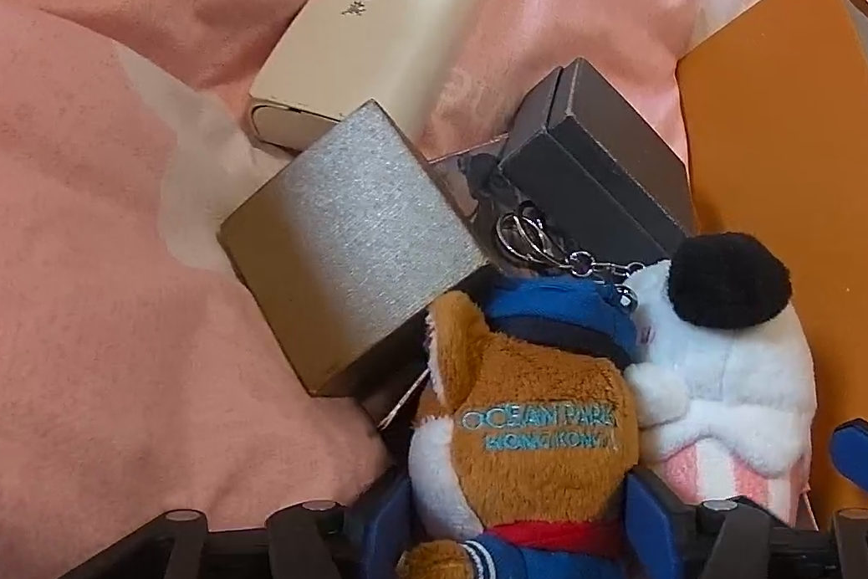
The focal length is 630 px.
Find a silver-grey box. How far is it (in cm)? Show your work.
Position in the image: (353, 242)
Edge pixels: (268, 321), (436, 182)
Apparent size = sqrt((436 - 268)^2 + (321 - 182)^2) = 218 px
Real size ≈ 5.8 cm
Distance from the camera = focal length * real size / apparent size = 630 * 5.8 / 218 = 16.8 cm
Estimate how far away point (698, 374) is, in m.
0.163
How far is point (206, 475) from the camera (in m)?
0.108
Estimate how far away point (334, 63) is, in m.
0.196
